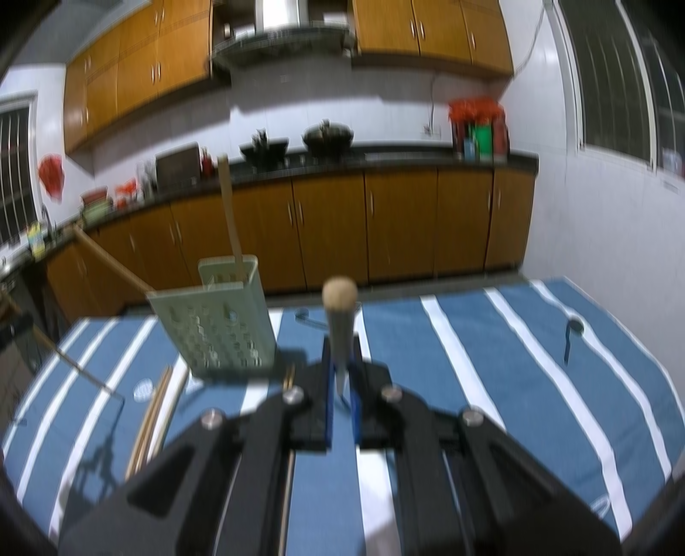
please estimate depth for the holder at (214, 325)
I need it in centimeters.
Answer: 26 centimeters.
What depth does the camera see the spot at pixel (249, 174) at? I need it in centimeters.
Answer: 140 centimeters.
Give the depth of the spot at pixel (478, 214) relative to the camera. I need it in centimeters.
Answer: 144 centimeters.
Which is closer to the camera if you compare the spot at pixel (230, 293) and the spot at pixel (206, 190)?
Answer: The spot at pixel (230, 293).
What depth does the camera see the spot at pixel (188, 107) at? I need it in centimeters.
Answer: 147 centimeters.
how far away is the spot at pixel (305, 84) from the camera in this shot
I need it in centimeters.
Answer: 149 centimeters.
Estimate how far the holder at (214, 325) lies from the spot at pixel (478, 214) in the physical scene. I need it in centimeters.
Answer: 160 centimeters.
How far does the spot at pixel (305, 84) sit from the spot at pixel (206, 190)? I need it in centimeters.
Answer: 105 centimeters.
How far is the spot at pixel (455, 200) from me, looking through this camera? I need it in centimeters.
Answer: 139 centimeters.
